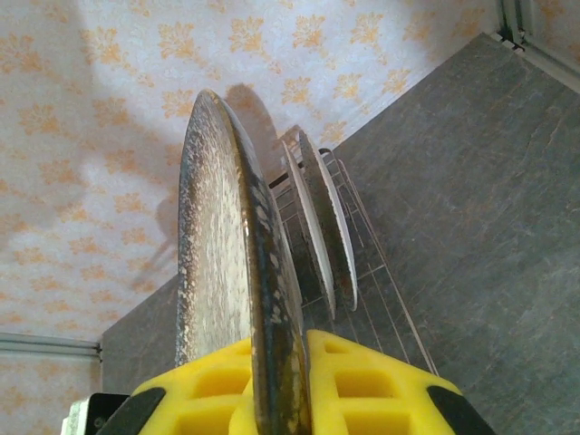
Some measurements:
Q: Compute the depth of the point at column 143, row 387 in camera coordinates. Report lengths in cm. Leave out the unit.
A: 6.5
Q: Compute the depth of the point at column 190, row 91 in camera coordinates. Report lengths in cm. Leave out the unit.
A: 52.6
Q: Compute the depth of the point at column 466, row 76 in camera coordinates. Report lengths in cm. Leave out the unit.
A: 59.2
Q: Compute the depth of the point at column 450, row 135 in camera coordinates. Report lengths in cm. Leave out the unit.
A: 56.9
Q: Compute the depth of the point at column 131, row 58 in camera coordinates. Report lengths in cm. Leave out the unit.
A: 46.7
Q: Compute the depth of the point at column 552, row 229 in camera coordinates. Report lengths in cm. Leave out the unit.
A: 44.3
